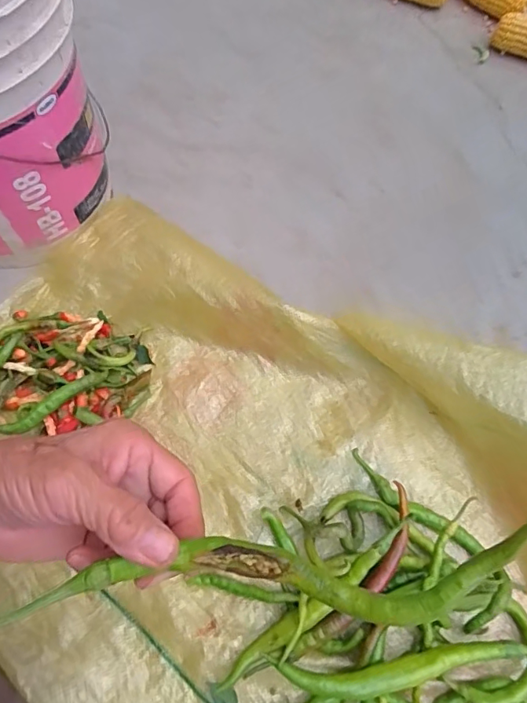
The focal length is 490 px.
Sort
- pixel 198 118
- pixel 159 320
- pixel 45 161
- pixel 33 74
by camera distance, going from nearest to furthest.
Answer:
pixel 33 74, pixel 45 161, pixel 159 320, pixel 198 118

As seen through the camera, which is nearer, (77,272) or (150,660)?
(150,660)

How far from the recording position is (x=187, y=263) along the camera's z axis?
23.65 inches

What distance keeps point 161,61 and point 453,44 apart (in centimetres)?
51.8

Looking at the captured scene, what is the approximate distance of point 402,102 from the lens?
75.6 cm

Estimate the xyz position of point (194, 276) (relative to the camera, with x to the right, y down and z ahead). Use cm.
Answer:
(-8.5, -9.2, 59.2)

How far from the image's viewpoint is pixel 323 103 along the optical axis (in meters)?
0.75

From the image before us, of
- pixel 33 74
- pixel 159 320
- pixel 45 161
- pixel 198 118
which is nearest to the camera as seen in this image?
pixel 33 74

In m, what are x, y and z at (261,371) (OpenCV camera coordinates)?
(-0.003, 0.024, 0.618)

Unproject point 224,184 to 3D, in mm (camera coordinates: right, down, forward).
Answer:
(-60, -257, 733)

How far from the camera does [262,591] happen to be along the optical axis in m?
0.52

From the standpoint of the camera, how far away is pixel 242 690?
0.50 metres

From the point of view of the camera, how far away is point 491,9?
829 mm

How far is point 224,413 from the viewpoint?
60.0 centimetres

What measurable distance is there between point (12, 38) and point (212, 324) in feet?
1.16

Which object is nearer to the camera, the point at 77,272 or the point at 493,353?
the point at 493,353

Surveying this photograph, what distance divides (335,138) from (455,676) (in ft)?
2.26

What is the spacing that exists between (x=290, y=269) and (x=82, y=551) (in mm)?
502

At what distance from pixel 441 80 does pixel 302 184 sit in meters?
0.31

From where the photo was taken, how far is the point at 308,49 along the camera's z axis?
2.670 ft

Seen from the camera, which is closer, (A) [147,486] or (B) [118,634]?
(A) [147,486]

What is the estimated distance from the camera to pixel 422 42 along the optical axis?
2.719ft

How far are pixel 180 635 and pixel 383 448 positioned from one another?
292 millimetres
